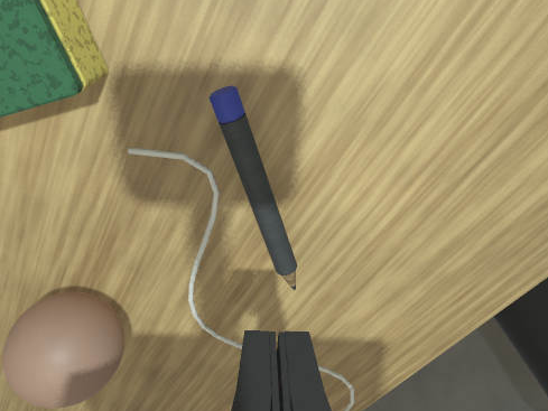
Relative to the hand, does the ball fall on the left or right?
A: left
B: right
A
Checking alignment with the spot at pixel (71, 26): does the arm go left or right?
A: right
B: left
B
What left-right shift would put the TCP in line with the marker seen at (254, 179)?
0.3 in to the left
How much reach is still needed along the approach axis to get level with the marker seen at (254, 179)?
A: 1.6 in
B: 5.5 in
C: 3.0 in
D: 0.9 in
C
